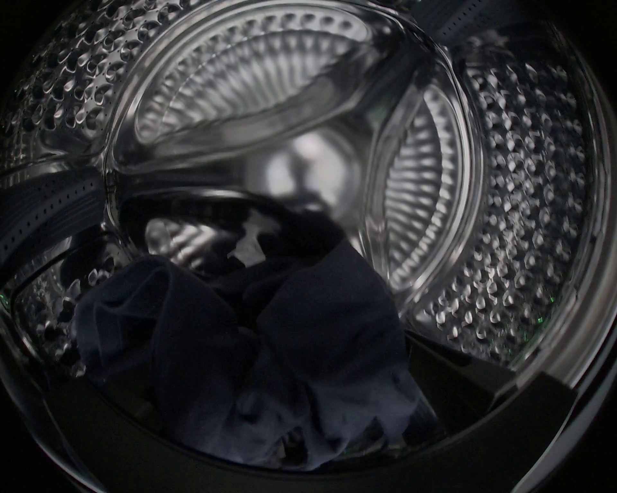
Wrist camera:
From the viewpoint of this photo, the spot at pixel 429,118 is 5.5in away.
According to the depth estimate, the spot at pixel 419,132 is 5.6in from the camera.
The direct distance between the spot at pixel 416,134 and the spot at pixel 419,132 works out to 0.3in.
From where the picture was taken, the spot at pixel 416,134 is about 5.5in away.
